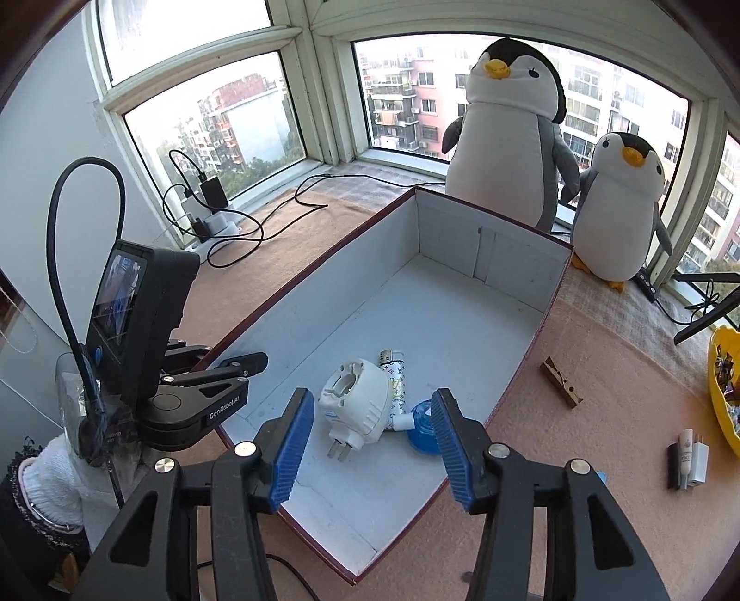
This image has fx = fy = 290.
camera range to the spot at pixel <243, 395>: 0.176 m
the spot at pixel <196, 449> camera depth: 0.248 m
which nearer the spot at pixel <175, 347> or the spot at pixel <493, 324>: the spot at pixel <175, 347>
lens-to-spot at pixel <318, 136> distance: 0.565 m
the spot at pixel <533, 121> depth (from camera): 0.241 m
the spot at pixel <318, 136> / the spot at pixel <196, 449> distance: 0.661 m
direct distance the spot at pixel <248, 286>–the spot at pixel <533, 121>: 0.447 m
distance camera to the spot at pixel <248, 286>: 0.390 m
